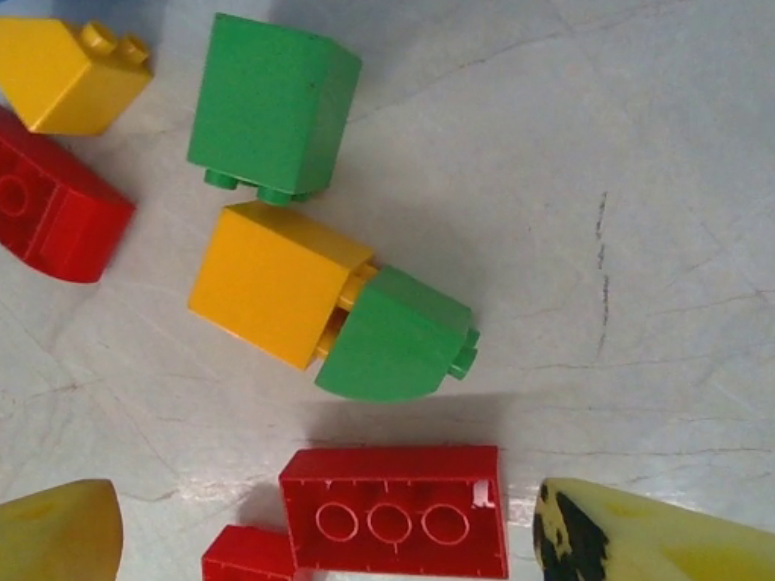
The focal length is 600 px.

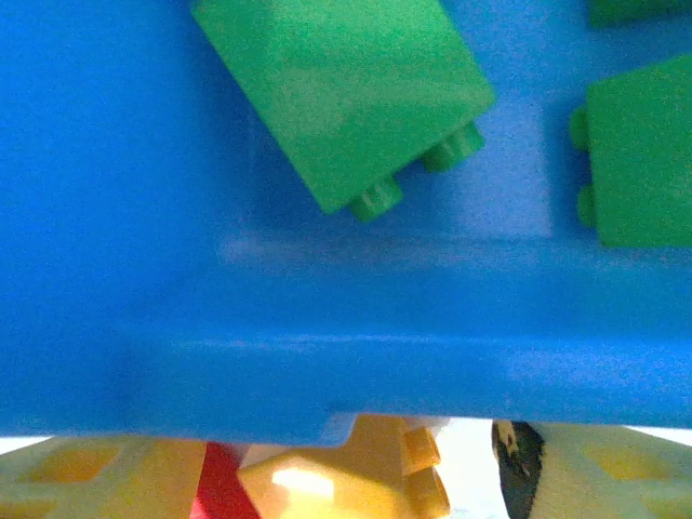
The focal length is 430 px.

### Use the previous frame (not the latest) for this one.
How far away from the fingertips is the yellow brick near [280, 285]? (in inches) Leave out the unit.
2.9

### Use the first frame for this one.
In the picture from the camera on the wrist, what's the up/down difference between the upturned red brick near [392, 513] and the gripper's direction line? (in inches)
down: 2.6

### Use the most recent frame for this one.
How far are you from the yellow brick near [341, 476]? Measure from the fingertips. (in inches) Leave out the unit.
0.5

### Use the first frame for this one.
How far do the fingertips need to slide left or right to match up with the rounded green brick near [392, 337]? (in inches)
right: 0.7

